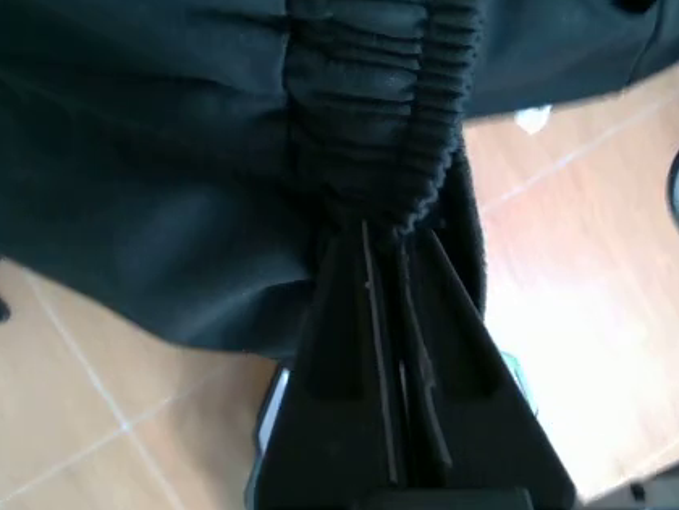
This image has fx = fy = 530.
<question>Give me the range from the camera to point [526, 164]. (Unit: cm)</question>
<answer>132.4 cm.</answer>
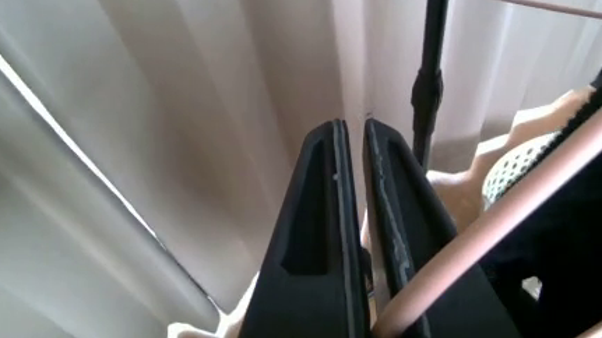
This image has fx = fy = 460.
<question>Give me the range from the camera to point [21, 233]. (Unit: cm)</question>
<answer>71.2 cm.</answer>
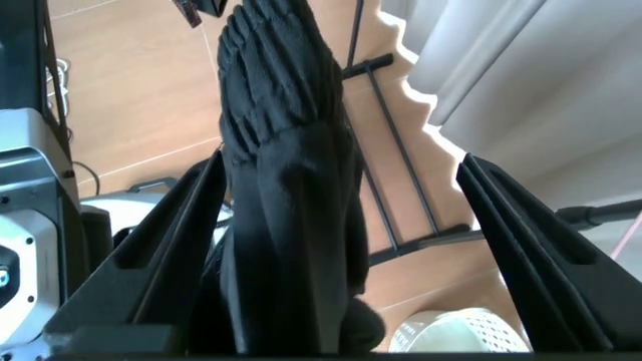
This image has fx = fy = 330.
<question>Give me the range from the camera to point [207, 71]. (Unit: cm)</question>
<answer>140.4 cm.</answer>
